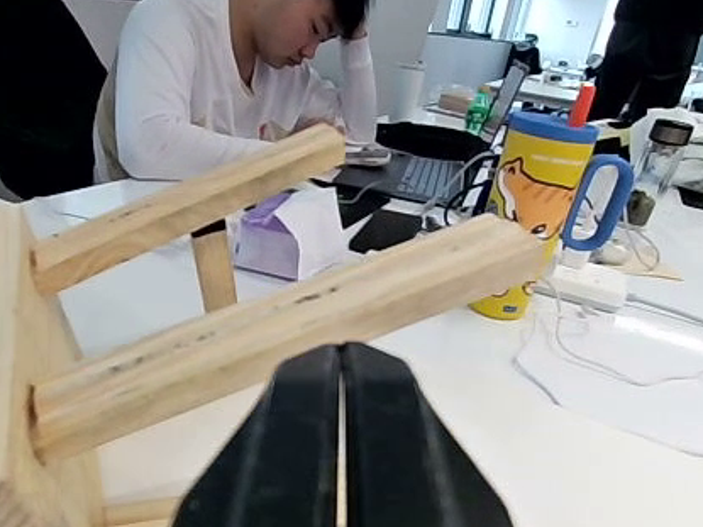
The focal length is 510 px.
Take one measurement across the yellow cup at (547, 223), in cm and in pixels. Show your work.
Physical span ≈ 12.8 cm
Edge pixels: (488, 208), (606, 238)
Span in pixels = √((606 - 488)² + (238 - 208)²) = 122 px
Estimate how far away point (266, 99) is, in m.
1.071
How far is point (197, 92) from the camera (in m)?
0.908
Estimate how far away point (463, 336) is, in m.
0.537
